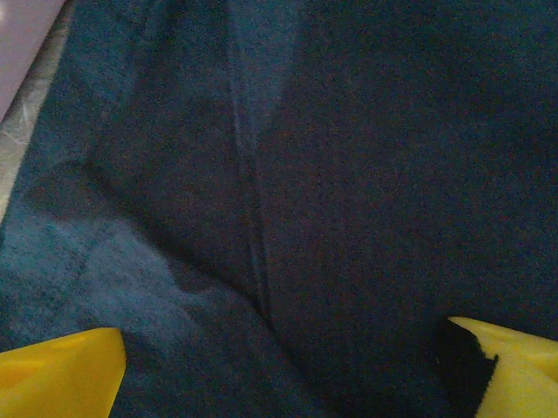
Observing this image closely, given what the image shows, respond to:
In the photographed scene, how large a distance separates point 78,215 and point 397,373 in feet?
0.34

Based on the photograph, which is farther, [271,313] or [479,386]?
[271,313]

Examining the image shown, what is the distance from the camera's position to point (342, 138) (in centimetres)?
9.1

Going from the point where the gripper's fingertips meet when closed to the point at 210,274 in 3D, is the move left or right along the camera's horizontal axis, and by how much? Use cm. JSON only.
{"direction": "left", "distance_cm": 2.1}

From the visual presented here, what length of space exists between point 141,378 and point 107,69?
0.324 ft

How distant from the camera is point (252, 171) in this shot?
9.7 cm

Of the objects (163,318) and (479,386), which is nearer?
(479,386)

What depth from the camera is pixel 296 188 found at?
95mm

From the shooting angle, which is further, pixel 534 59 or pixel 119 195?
pixel 119 195

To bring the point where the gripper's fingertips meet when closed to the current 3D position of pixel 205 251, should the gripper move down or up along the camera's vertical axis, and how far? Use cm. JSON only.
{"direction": "up", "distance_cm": 2.2}

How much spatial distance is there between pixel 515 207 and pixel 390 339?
0.05 m

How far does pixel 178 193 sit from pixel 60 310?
0.06 m

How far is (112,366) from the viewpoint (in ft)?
0.29

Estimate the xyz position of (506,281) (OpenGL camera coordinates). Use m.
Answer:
(0.059, -0.018, -0.086)

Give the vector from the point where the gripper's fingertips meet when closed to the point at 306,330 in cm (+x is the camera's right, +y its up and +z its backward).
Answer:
(0.8, -0.1, -0.6)

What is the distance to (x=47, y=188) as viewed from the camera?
0.10 metres

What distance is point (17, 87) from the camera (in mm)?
105

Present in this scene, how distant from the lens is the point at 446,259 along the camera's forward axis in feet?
0.29

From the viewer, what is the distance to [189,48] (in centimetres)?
9.7

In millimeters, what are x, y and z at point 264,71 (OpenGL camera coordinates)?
(-3, 38, -93)

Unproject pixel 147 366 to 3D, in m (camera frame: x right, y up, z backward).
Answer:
(-0.041, -0.051, -0.111)

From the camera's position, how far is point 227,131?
98 millimetres

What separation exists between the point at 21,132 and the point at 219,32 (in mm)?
75

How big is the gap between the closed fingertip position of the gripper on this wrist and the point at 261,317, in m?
0.01
